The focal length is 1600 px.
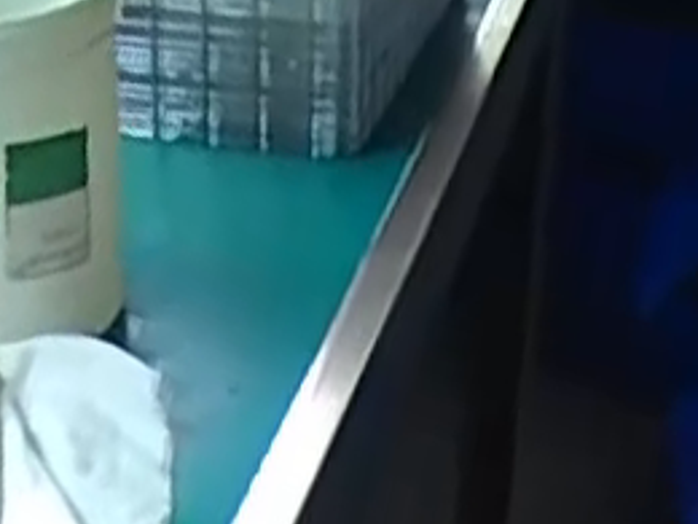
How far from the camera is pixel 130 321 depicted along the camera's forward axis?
2.004ft

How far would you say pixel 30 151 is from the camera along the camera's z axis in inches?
21.07

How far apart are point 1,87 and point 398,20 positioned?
0.267 m

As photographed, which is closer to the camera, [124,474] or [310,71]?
[124,474]

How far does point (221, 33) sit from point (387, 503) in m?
0.708

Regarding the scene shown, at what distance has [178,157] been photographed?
29.03 inches

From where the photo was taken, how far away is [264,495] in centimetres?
81.3

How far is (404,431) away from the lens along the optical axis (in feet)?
4.337

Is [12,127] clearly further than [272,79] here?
No

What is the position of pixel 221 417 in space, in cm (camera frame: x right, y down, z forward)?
(-4.5, 5.5, 56.8)

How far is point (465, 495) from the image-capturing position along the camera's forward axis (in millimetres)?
1367

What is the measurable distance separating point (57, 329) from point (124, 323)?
4.4 cm

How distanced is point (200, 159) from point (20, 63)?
0.221 metres

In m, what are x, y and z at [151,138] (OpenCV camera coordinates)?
(-0.092, -0.058, 0.744)

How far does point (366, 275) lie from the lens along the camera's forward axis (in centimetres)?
72.4

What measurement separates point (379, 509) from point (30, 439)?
0.835 m

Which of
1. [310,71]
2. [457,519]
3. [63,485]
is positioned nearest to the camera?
[63,485]

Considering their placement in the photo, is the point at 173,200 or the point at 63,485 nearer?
the point at 63,485

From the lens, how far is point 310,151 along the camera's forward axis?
73.1 cm

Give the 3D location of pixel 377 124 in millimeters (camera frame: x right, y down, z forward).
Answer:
(13, -62, 729)

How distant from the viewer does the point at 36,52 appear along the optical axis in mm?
525

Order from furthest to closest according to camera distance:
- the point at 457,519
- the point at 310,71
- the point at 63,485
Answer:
the point at 457,519
the point at 310,71
the point at 63,485

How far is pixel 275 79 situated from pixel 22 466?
0.846 ft
